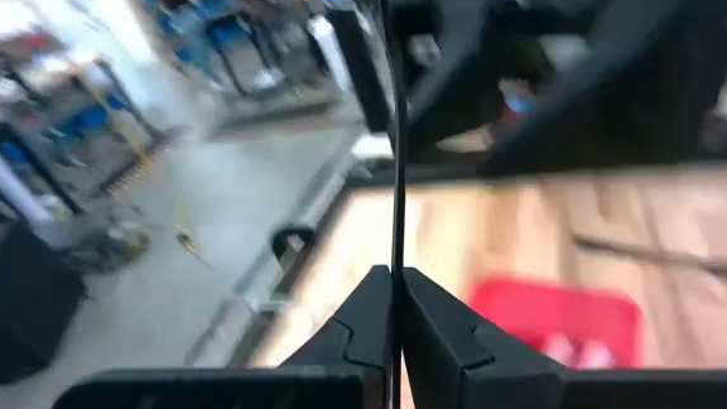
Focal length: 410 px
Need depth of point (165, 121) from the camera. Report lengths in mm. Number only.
4887
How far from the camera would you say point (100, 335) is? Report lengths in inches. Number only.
79.1
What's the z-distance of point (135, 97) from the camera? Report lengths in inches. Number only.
194.1
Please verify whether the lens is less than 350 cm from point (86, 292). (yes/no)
yes
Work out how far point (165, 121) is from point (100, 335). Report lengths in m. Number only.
3.484
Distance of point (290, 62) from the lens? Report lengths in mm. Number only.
4766
